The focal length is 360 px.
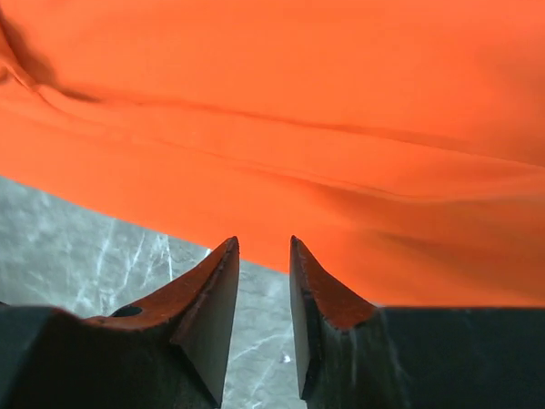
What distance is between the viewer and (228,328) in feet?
0.397

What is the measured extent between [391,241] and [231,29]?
0.137m

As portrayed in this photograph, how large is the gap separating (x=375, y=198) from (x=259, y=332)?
123 millimetres

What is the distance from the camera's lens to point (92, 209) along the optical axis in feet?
0.912

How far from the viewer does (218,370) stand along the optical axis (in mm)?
104

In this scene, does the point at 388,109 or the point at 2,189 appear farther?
the point at 2,189

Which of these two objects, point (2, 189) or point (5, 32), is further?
point (2, 189)

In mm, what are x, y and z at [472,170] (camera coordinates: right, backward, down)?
(86, -152, -15)

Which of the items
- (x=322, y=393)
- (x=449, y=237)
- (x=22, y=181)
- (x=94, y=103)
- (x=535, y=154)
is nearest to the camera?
(x=322, y=393)

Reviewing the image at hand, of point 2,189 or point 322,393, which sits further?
point 2,189

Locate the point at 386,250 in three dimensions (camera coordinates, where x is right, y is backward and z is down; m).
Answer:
(0.058, -0.182, 0.024)

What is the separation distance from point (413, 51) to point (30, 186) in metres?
0.316

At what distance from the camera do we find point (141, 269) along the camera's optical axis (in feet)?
0.893

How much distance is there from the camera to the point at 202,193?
0.735 feet

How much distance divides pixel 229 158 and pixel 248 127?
0.074ft

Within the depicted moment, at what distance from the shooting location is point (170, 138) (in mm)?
220

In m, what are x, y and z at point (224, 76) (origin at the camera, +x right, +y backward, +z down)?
(-0.026, -0.194, -0.069)

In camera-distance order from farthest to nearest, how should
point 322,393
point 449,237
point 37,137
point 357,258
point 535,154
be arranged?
point 37,137, point 357,258, point 449,237, point 535,154, point 322,393

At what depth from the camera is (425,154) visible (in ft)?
0.523

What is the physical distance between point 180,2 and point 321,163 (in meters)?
0.117

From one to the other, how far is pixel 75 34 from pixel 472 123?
23.9 centimetres

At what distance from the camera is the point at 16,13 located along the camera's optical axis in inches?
9.70

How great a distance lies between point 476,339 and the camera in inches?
1.25
